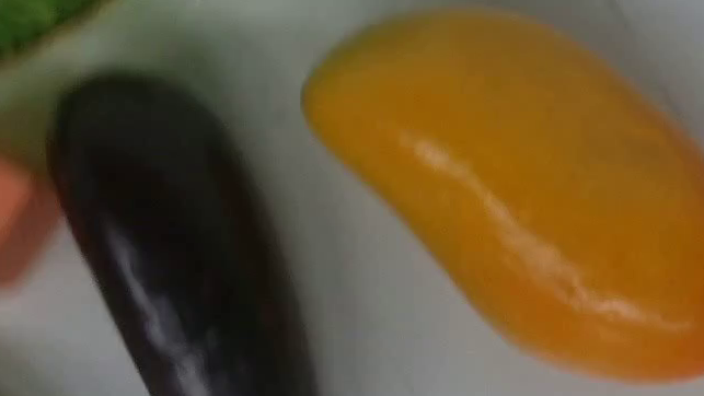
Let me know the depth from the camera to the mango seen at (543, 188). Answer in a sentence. Seen from the camera, the mango seen at (543, 188) lies at a depth of 0.215 m.
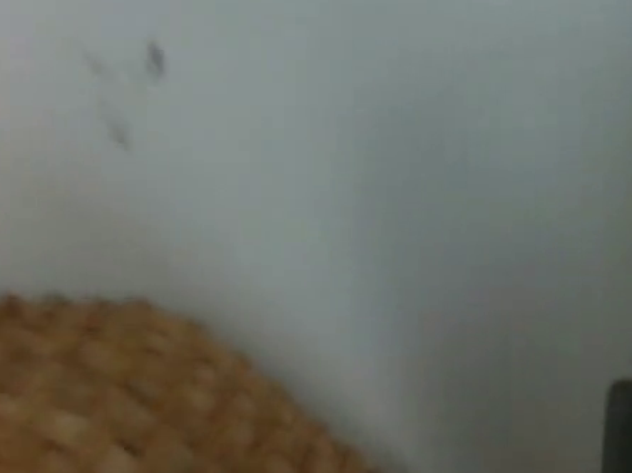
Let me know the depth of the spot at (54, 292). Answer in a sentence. Seen from the camera, the spot at (54, 292) lies at a depth of 0.223 m.
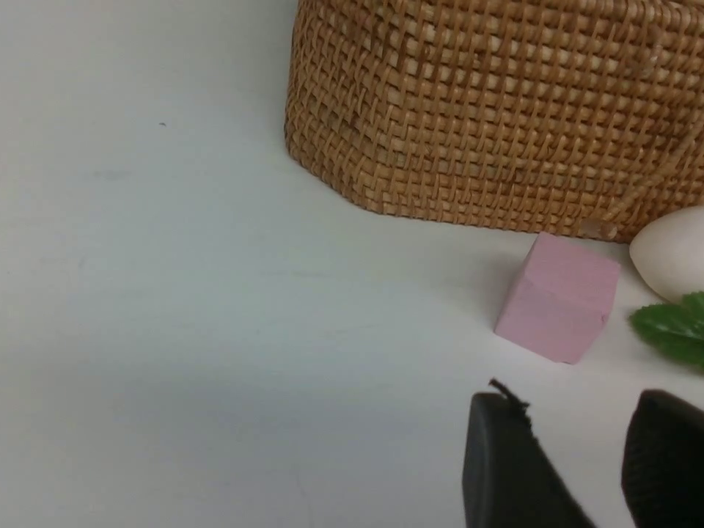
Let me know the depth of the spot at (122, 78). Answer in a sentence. Seen from the camera, the spot at (122, 78) lies at a depth of 0.353 m.
